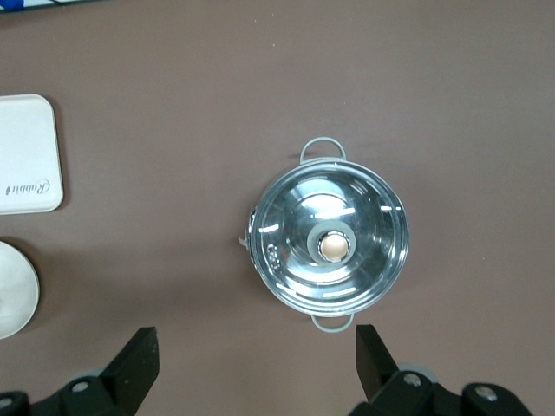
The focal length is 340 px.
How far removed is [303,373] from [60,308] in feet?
1.654

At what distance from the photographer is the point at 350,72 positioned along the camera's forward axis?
620 mm

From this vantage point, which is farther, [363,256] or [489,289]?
[489,289]

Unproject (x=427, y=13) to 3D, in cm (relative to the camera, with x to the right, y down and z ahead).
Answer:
(27.2, -36.0, 60.9)

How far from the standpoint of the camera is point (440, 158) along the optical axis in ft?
2.069

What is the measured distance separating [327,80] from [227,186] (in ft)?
0.895

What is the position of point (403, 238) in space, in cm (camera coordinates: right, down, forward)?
(19.5, 4.6, 52.8)

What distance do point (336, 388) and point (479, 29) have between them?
0.740m

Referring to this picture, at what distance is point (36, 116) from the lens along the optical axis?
0.628m

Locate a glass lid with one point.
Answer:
(328, 250)

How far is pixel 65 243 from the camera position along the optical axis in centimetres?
65.3

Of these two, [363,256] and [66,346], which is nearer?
[363,256]

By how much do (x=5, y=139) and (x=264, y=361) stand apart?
0.659 meters

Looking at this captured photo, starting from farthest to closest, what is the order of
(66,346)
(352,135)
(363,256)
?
(66,346), (352,135), (363,256)

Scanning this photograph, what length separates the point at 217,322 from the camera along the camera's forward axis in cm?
66.2

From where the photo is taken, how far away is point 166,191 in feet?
2.107

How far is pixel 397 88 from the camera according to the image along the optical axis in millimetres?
621

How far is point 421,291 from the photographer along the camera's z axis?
652 millimetres
